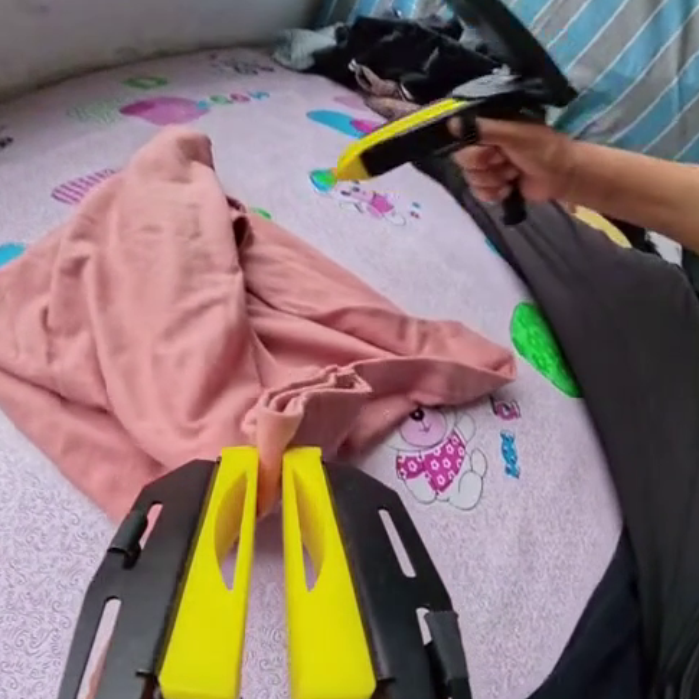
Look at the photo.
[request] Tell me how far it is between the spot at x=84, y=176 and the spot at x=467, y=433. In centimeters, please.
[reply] 60.1 cm
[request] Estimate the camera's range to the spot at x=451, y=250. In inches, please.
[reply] 25.9 in
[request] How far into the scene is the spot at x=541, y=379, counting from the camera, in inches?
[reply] 21.3 in
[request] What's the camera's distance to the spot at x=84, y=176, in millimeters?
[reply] 489 mm
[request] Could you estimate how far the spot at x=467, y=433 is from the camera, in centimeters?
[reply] 42.5 cm
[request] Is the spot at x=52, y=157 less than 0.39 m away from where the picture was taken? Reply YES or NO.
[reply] NO
